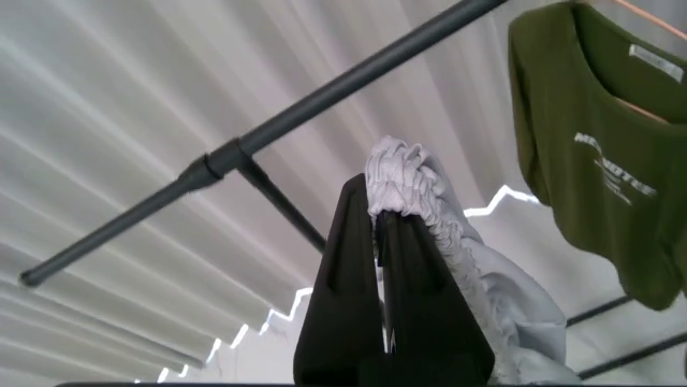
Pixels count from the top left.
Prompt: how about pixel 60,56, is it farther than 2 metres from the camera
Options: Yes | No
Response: No

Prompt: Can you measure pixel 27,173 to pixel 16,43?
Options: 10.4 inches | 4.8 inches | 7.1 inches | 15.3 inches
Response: 15.3 inches

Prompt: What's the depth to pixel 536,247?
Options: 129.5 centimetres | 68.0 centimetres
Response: 129.5 centimetres

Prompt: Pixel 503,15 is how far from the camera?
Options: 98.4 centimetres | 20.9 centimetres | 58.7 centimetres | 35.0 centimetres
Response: 98.4 centimetres

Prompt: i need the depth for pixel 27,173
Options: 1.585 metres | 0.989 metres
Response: 0.989 metres

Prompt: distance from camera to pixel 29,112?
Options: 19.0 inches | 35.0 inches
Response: 35.0 inches

